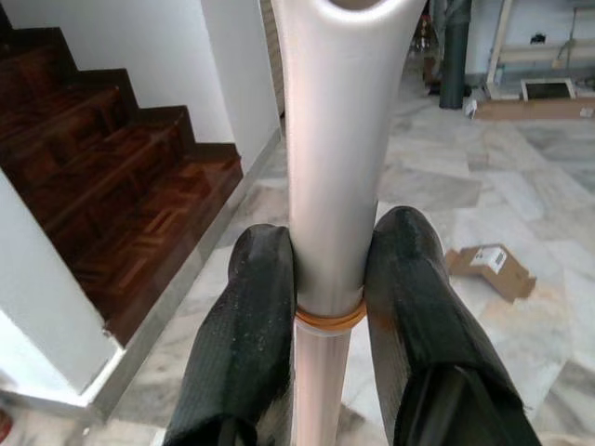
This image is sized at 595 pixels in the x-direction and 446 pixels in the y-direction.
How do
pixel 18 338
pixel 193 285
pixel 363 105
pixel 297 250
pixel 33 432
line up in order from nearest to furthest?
pixel 363 105, pixel 297 250, pixel 18 338, pixel 33 432, pixel 193 285

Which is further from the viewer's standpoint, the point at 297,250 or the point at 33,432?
the point at 33,432

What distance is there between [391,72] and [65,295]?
2.830ft

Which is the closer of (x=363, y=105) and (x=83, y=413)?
(x=363, y=105)

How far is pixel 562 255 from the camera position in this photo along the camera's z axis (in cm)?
109.9

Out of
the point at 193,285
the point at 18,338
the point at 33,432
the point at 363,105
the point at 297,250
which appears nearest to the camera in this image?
the point at 363,105

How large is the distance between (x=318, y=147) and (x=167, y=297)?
3.596 ft

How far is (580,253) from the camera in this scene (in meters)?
1.101

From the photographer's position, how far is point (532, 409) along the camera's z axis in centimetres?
78.6

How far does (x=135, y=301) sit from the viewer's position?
3.086ft

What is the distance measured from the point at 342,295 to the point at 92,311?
2.876 ft

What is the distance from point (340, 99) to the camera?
0.066m

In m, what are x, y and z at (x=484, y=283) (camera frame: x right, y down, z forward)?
(0.517, 0.175, 1.052)

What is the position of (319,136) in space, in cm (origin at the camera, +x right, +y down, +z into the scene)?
(0.4, -1.6, 7.1)

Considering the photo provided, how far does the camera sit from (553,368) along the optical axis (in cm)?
84.6

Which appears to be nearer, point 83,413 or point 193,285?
point 83,413

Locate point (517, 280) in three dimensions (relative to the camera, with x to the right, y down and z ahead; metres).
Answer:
(0.589, 0.159, 1.017)

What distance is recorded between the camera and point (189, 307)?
112.3 centimetres

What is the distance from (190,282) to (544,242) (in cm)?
110.3

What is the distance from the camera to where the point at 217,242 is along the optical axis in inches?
53.27

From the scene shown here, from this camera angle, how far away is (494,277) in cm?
100.5

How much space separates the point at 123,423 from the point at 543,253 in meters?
1.216

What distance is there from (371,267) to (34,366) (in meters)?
0.923
